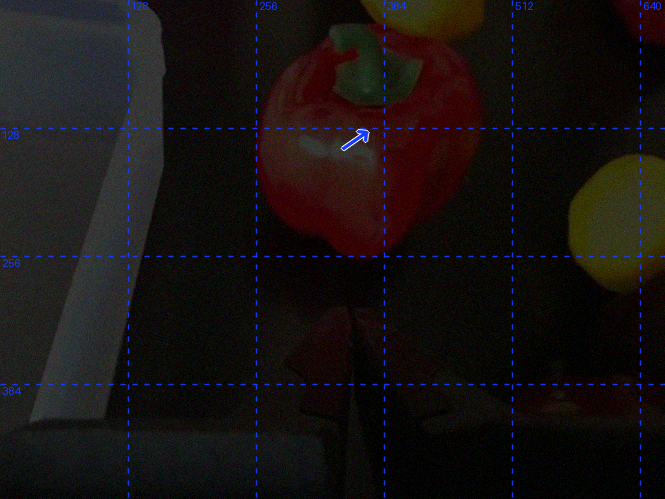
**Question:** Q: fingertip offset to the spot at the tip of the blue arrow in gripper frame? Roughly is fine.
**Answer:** right by 6 millimeters, up by 43 millimeters, forward by 42 millimeters

